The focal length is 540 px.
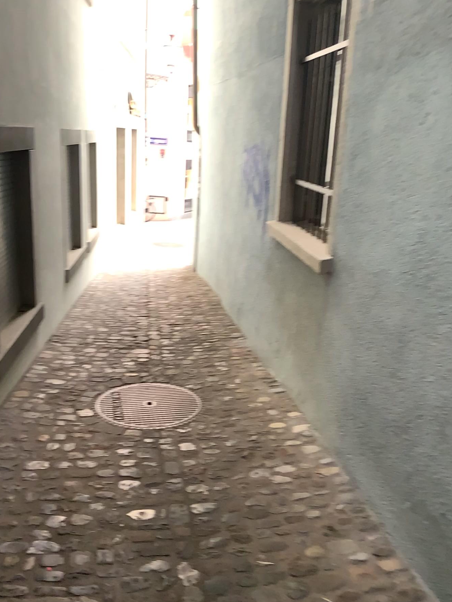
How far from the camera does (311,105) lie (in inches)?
158

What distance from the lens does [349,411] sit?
272 cm

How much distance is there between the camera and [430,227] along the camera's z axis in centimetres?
197

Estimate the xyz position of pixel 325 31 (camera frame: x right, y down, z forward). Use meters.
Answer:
(0.71, -1.91, 3.80)

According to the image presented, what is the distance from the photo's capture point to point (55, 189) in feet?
14.3

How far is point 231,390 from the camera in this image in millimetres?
3808

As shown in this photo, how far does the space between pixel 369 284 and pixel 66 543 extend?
1.70 meters

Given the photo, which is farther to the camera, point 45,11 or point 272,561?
point 45,11

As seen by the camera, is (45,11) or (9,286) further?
(45,11)

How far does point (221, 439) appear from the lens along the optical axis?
3107 mm

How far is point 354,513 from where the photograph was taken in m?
2.43

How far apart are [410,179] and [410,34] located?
58 cm

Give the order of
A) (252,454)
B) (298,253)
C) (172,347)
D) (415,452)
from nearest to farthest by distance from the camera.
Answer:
(415,452)
(252,454)
(298,253)
(172,347)

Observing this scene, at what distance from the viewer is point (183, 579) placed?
2.05m

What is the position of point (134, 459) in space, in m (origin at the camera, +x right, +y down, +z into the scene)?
(-0.47, 0.83, 2.85)

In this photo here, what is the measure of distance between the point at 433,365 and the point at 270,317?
2.28 metres

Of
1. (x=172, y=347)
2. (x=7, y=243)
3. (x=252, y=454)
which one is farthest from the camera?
(x=172, y=347)

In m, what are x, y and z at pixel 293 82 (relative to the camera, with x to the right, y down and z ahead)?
(0.50, -1.63, 4.00)

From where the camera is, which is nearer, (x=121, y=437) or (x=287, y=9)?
(x=121, y=437)

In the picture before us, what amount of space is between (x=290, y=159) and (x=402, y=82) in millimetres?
1936

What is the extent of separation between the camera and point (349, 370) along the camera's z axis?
2.76m

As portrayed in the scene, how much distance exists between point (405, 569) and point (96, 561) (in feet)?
3.84

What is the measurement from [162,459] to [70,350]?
6.06 ft
